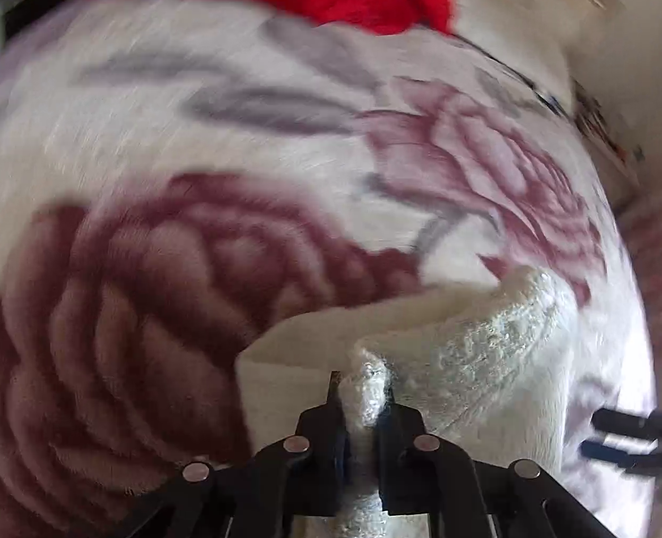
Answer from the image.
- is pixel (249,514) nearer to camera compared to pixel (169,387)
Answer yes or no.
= yes
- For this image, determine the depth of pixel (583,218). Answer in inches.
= 18
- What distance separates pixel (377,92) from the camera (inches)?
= 15
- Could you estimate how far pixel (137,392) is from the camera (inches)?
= 6
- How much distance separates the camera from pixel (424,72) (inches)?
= 18
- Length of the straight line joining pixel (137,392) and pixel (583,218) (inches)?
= 26
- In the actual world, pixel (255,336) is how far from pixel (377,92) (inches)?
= 14
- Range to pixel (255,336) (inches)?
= 8
